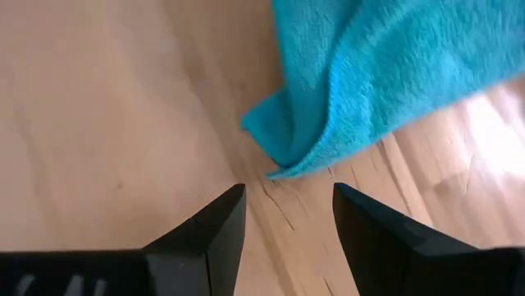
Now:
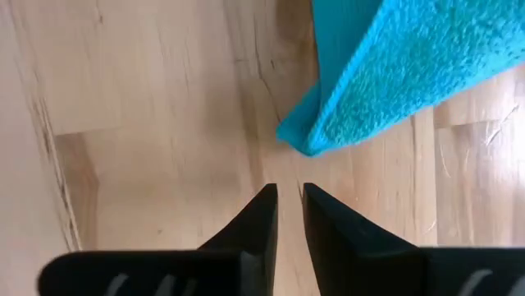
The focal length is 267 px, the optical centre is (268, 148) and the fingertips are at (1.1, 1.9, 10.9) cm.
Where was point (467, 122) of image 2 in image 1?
[442, 179]
